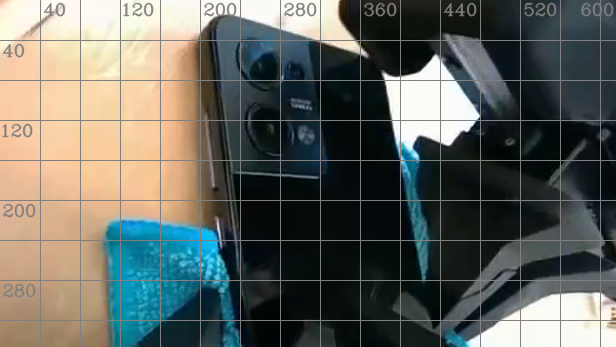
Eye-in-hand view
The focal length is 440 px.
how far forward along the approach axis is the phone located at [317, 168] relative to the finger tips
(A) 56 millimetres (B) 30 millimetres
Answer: (B)
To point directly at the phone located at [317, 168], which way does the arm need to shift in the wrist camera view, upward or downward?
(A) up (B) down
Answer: (A)
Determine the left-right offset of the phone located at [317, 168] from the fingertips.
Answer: 9 millimetres to the right
